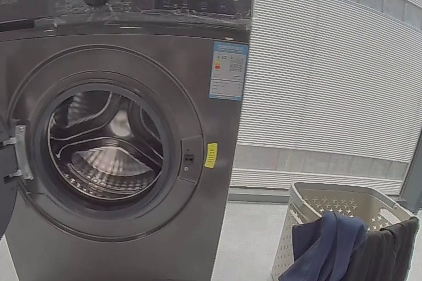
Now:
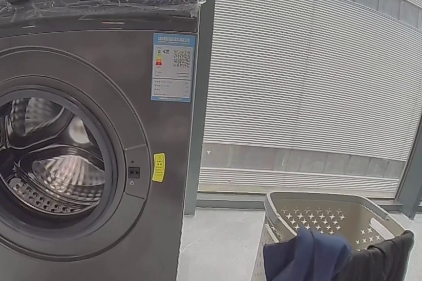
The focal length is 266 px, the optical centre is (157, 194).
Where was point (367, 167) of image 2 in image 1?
[371, 168]
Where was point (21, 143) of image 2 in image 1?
[62, 135]
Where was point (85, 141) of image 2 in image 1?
[127, 133]
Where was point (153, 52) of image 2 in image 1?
[213, 57]
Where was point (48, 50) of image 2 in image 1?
[121, 49]
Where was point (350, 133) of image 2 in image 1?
[357, 133]
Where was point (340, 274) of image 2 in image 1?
[357, 252]
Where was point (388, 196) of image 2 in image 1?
[393, 193]
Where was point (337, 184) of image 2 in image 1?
[345, 181]
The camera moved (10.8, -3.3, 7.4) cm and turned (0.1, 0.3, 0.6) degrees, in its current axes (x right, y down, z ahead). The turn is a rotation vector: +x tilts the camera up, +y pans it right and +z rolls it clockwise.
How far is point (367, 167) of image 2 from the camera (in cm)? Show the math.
Same point in image 1: (371, 168)
Lens distortion: too large to triangulate
Depth by eye ≈ 135.9 cm
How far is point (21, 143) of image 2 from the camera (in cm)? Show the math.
Same point in image 1: (62, 135)
Lens distortion: too large to triangulate
Depth by eye ≈ 77.9 cm
